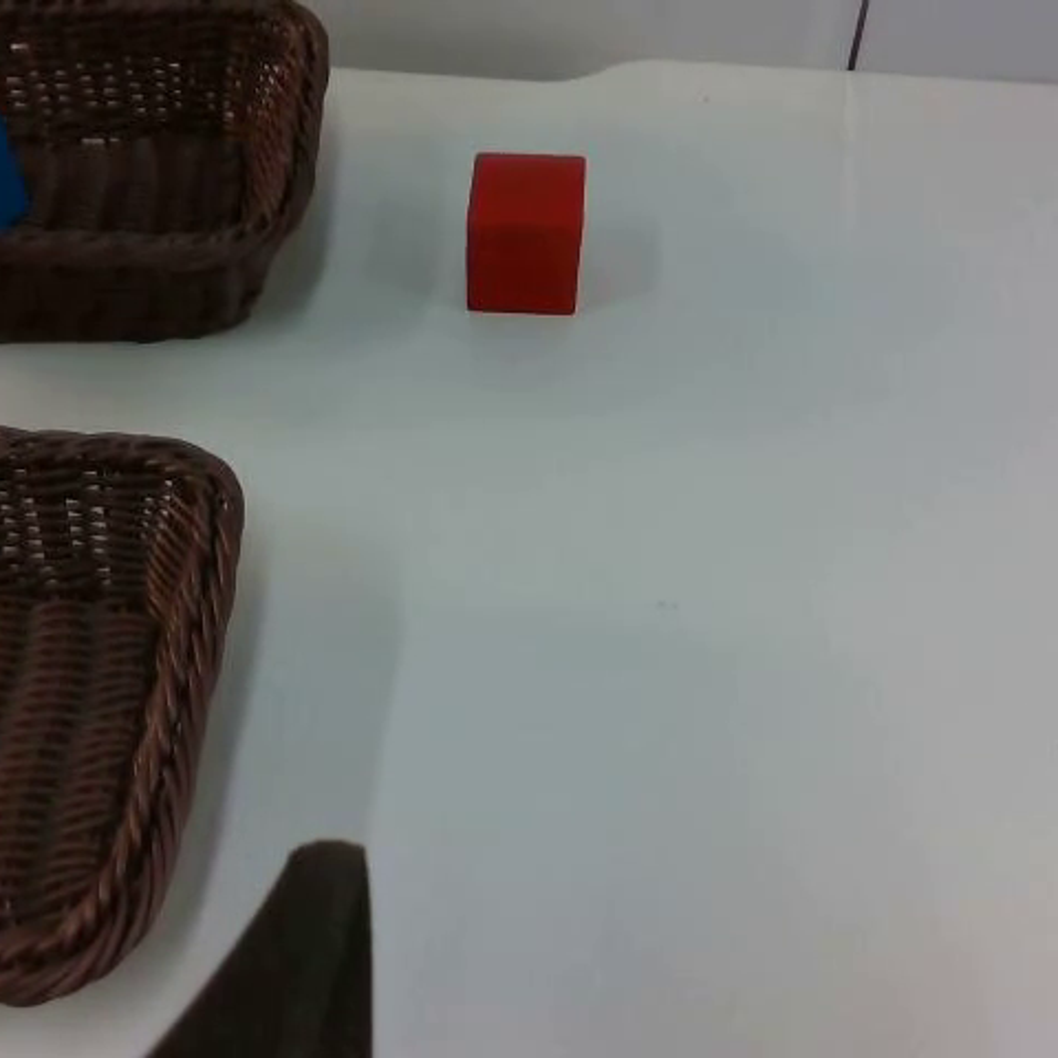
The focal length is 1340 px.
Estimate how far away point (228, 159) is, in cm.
65.3
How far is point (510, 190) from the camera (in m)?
0.574
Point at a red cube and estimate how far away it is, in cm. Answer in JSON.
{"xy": [525, 228], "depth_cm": 56.2}
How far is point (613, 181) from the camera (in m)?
0.660
